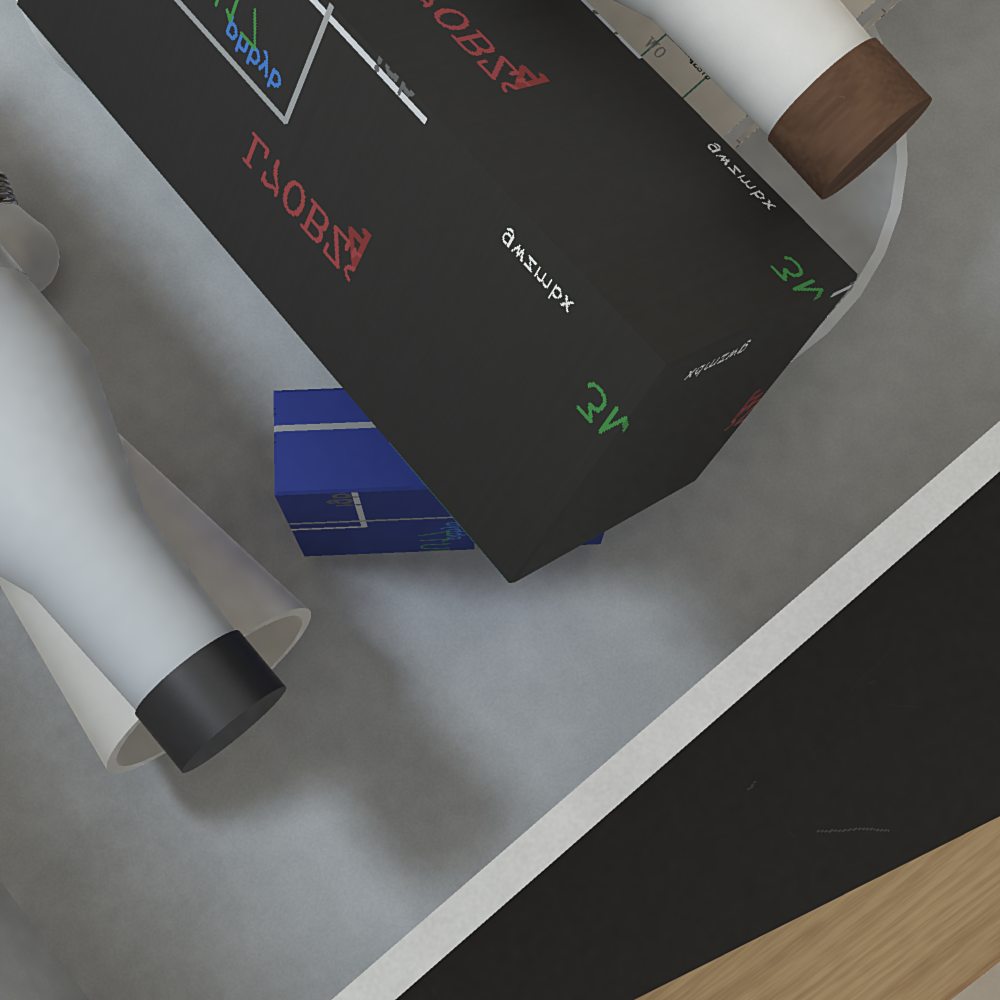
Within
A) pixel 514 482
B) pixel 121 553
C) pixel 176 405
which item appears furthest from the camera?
pixel 176 405

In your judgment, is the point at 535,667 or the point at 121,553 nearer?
the point at 121,553

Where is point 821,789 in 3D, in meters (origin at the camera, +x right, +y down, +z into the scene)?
(0.090, 0.081, 0.444)

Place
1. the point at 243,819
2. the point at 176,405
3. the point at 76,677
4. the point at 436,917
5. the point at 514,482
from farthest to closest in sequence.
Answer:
the point at 176,405 → the point at 243,819 → the point at 76,677 → the point at 514,482 → the point at 436,917

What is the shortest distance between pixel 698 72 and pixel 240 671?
0.197 meters

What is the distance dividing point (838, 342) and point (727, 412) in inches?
5.25

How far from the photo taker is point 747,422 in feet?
1.532

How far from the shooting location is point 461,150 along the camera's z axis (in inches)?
12.16

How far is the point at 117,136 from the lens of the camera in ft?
1.598

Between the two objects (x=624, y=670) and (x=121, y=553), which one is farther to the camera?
(x=624, y=670)

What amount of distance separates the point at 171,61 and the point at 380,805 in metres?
0.204

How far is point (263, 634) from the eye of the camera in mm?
437

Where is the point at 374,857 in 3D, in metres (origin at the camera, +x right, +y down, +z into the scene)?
(-0.034, 0.098, 0.434)

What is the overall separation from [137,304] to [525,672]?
0.523 feet

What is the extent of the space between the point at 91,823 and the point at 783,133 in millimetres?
260

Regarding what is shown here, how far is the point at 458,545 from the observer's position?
0.450 m

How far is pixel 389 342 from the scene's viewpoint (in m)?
0.342

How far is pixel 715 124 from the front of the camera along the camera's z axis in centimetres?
41.5

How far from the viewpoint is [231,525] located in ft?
1.500

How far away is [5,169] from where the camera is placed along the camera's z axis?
48.4cm

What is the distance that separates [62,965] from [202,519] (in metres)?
0.127

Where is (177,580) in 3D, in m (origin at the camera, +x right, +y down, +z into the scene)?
(-0.073, 0.018, 0.359)
